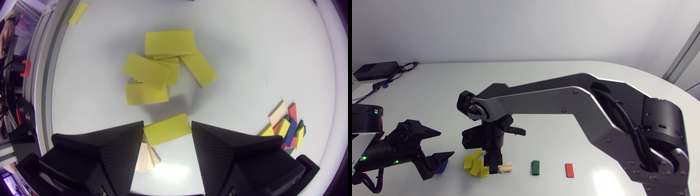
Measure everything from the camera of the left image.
The yellow brick at pixel (167,130) lies at roughly 5.1 inches from the camera.
Relative to the camera, the counter at pixel (239,54) sits at a depth of 5.1 inches.
The span of the yellow brick at pixel (167,130) along its longest direction is 1.9 inches.
